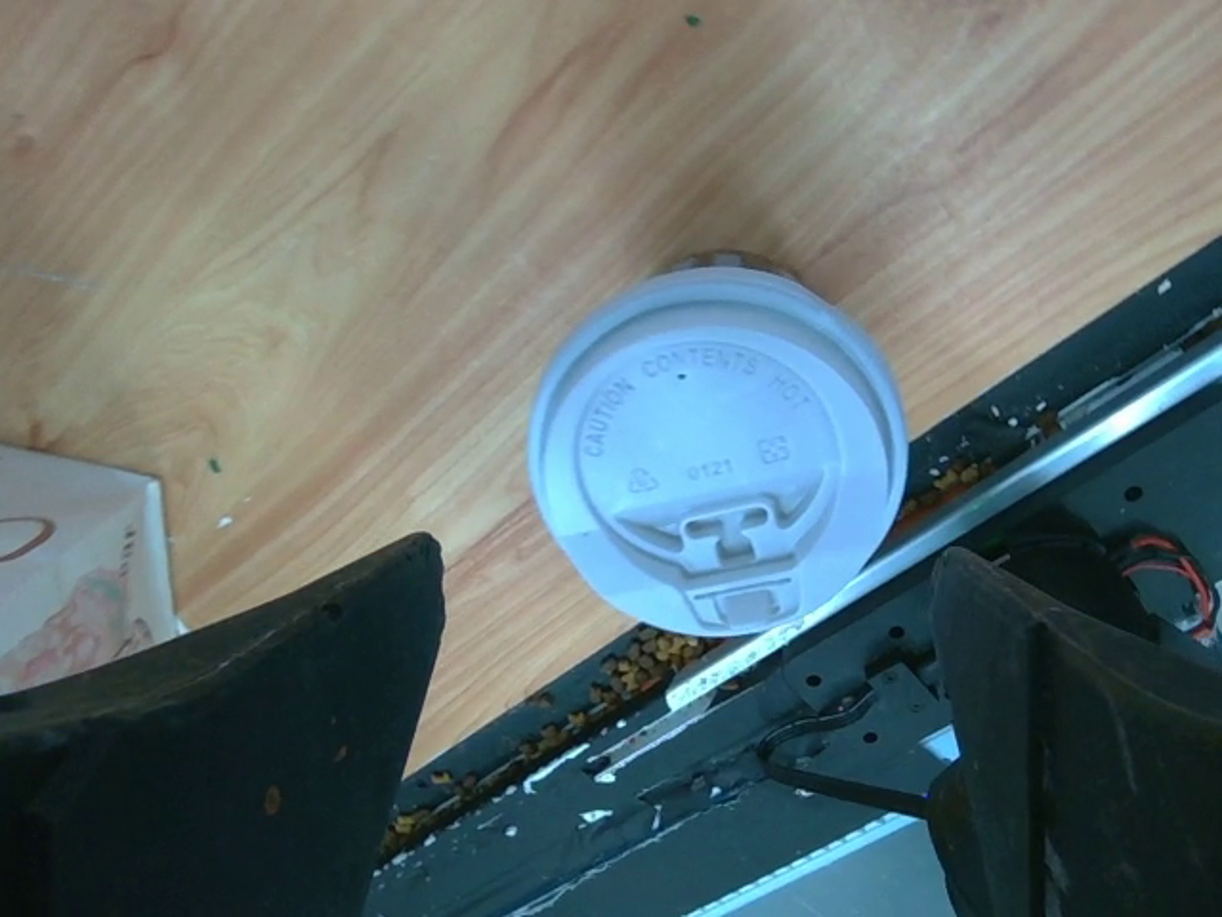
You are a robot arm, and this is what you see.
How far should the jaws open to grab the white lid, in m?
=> Somewhere near 0.084 meters.
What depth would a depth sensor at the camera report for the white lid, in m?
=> Close to 0.179 meters.
